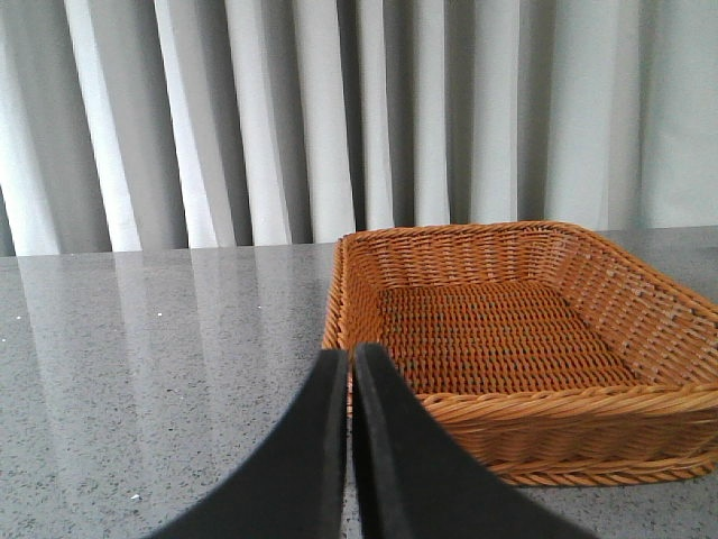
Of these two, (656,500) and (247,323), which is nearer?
(656,500)

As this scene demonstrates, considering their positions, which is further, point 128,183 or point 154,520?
point 128,183

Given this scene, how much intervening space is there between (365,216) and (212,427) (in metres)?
0.488

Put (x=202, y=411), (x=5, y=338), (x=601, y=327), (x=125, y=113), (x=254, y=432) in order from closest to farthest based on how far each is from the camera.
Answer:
(x=254, y=432)
(x=202, y=411)
(x=601, y=327)
(x=5, y=338)
(x=125, y=113)

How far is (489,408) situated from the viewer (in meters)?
0.258

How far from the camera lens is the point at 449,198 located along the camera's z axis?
795 mm

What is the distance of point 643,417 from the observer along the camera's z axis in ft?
0.845

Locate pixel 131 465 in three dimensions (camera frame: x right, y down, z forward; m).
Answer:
(-0.135, 0.130, 0.328)

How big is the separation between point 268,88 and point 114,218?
29.0cm

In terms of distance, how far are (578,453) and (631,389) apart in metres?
0.046

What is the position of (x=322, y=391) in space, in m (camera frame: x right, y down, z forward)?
(-0.006, 0.025, 0.095)

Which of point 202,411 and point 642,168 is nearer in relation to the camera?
point 202,411

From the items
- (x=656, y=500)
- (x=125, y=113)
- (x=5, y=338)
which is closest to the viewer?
(x=656, y=500)

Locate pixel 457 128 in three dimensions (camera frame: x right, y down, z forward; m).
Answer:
(0.136, -0.162, 0.769)

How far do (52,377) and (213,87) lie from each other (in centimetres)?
45.2

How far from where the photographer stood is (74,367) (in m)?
0.455

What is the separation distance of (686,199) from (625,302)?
0.444 m

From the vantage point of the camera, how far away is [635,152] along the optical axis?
2.547ft

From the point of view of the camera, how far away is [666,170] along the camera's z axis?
764 millimetres

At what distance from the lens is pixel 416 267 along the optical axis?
0.561m

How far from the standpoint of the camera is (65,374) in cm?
44.5

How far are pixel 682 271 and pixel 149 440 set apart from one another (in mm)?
558

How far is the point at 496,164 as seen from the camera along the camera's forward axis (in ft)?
2.492
